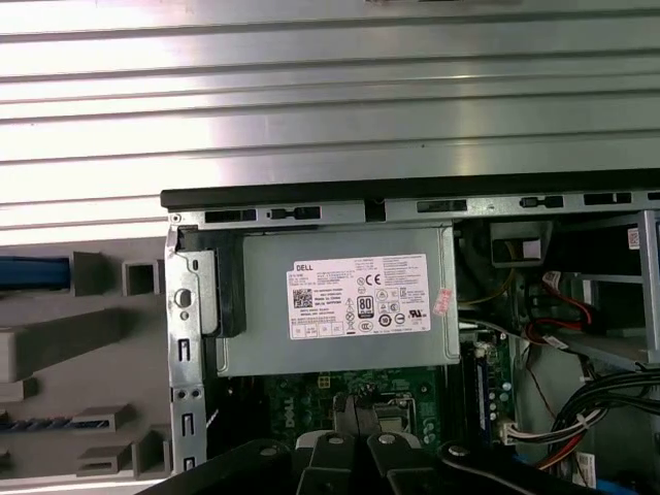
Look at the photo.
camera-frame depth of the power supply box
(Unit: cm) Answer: approximately 22.3cm
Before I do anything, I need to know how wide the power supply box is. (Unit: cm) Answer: approximately 7.5cm
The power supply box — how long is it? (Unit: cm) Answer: approximately 11.4cm
